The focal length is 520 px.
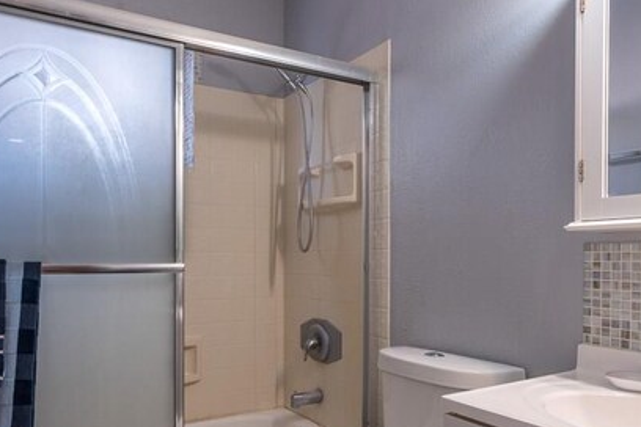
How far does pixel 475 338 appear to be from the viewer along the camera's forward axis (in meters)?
1.54

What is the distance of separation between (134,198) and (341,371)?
1096 mm

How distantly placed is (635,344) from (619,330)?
4 centimetres

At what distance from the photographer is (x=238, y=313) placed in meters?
2.50

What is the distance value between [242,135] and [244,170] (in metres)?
0.17

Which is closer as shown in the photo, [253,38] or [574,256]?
[574,256]

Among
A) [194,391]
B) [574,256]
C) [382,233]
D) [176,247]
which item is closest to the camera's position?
[574,256]

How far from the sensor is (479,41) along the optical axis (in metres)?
1.61

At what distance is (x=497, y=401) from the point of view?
0.99 m

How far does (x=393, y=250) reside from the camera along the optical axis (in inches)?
75.8

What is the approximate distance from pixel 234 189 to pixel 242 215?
0.44 feet

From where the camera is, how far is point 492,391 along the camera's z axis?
1.06 metres

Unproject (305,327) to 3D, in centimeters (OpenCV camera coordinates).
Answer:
(-7, 53, 238)

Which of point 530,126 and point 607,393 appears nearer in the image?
point 607,393

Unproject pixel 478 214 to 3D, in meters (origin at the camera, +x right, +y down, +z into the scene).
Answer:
(0.48, 0.01, 1.58)

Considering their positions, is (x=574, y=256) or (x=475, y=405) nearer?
(x=475, y=405)

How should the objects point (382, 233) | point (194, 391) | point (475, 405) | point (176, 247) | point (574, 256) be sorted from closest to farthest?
point (475, 405) → point (574, 256) → point (176, 247) → point (382, 233) → point (194, 391)

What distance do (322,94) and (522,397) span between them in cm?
160

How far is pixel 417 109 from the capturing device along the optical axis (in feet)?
6.09

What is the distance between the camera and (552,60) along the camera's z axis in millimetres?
1377

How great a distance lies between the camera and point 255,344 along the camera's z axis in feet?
8.29

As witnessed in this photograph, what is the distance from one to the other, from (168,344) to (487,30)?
4.38ft

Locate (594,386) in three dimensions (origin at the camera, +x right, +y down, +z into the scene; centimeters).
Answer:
(60, 38, 111)
